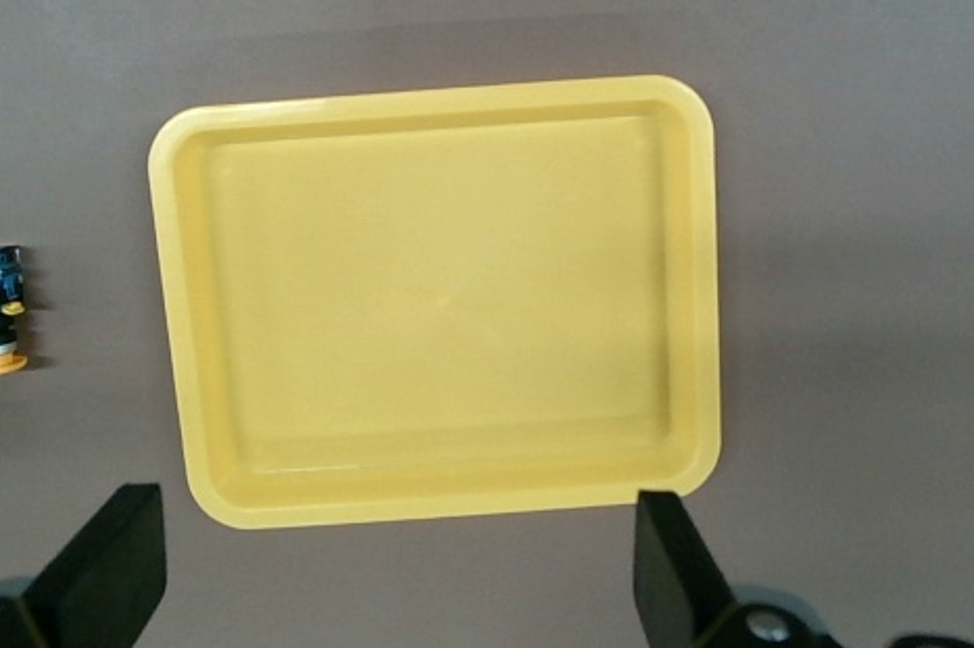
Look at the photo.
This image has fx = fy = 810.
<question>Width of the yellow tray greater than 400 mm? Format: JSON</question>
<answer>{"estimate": false}</answer>
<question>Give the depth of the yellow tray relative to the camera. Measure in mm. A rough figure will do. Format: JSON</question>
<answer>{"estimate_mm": 514}</answer>
